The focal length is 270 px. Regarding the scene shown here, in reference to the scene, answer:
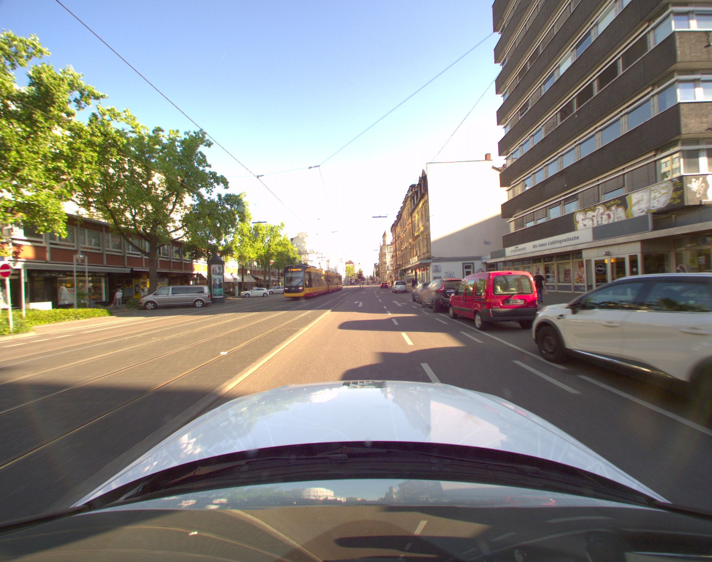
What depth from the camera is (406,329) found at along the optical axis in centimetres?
909

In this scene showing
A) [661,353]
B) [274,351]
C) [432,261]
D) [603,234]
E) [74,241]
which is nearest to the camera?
[661,353]

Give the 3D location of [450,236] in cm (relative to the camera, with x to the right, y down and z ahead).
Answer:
(1098, -513, 3259)

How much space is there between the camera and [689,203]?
11025mm

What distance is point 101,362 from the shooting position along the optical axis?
631cm

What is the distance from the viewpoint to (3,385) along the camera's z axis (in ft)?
16.4

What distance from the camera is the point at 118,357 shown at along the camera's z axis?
22.0 ft

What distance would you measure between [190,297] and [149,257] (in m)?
6.48

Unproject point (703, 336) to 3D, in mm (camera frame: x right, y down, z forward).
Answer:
(3455, 567, 2687)

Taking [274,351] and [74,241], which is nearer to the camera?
[274,351]

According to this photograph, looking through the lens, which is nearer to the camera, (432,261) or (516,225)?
(516,225)

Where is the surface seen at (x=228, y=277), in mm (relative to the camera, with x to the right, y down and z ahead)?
(-24304, -441, 48850)

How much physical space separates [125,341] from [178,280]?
36913 mm

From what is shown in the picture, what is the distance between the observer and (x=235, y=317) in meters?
15.7

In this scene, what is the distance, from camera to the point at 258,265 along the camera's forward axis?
54.9 meters

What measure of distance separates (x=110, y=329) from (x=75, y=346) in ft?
17.6

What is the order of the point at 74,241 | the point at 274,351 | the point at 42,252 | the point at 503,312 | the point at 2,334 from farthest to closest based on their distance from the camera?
the point at 74,241
the point at 42,252
the point at 2,334
the point at 503,312
the point at 274,351

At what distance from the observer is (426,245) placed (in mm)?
35154

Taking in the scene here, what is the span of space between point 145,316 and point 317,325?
1733 cm

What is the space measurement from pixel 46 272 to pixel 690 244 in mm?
40090

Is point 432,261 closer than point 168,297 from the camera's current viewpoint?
No

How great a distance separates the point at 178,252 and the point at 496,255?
39336 millimetres

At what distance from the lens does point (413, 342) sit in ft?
23.4
